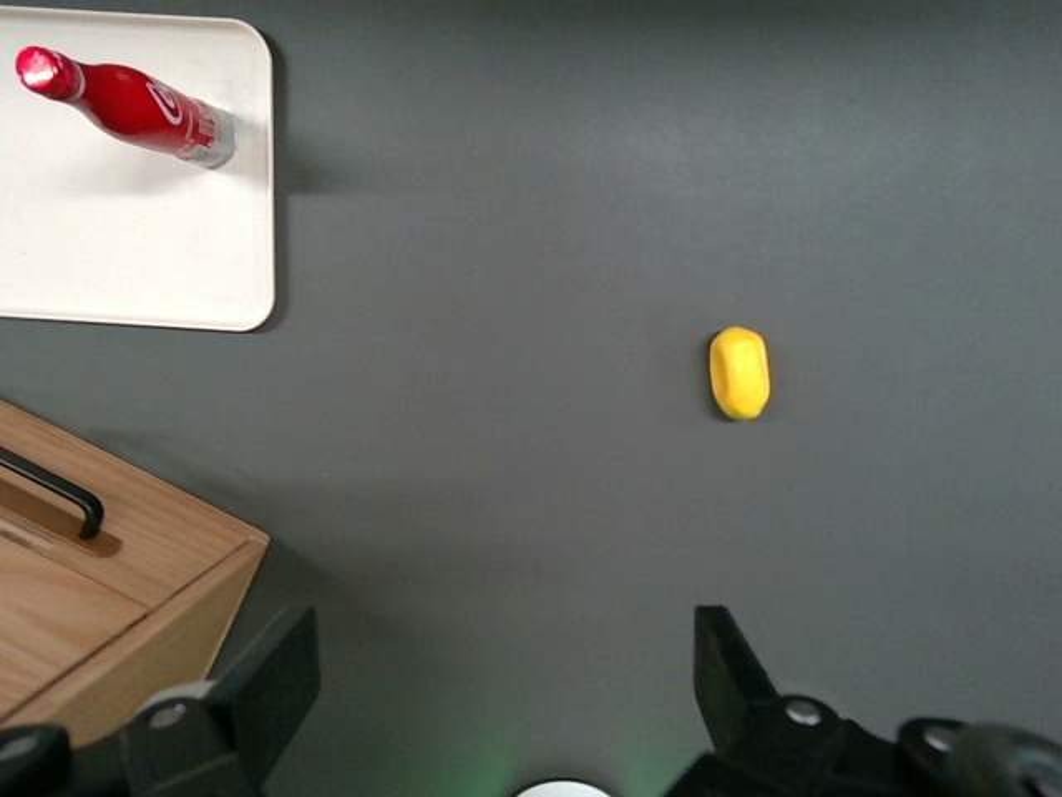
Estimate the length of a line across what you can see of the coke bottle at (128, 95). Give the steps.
True size ≈ 5.0 cm
Endpoints: (109, 135), (140, 72)
Size in pixels = √((140 − 109)² + (135 − 72)²) = 70 px
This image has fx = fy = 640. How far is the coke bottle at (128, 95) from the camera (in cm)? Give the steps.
Distance = focal length × true size ÷ size in pixels = 640 × 5.0 ÷ 70 = 45.7 cm
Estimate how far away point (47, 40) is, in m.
0.557
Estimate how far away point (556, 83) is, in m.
0.549
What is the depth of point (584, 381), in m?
0.594
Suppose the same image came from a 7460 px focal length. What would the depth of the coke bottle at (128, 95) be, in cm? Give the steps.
Distance = focal length × true size ÷ size in pixels = 7460 × 5.0 ÷ 70 = 532.9 cm
